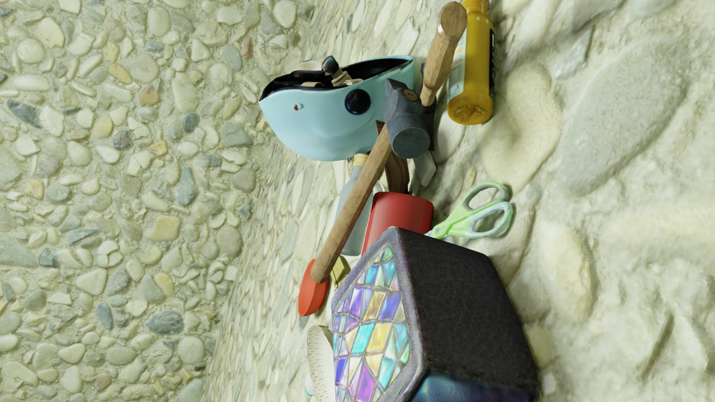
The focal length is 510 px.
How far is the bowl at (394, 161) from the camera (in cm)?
71.3
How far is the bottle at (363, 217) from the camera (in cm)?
81.7
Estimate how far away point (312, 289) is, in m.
1.053
